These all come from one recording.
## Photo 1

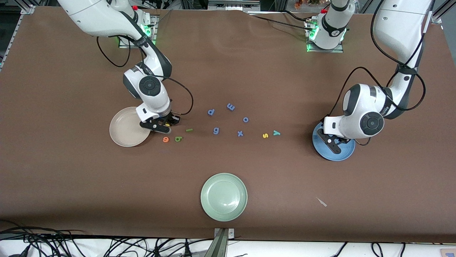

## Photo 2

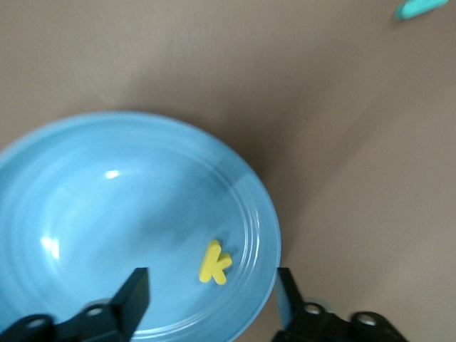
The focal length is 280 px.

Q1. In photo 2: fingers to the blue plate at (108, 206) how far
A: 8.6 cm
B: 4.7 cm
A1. A: 8.6 cm

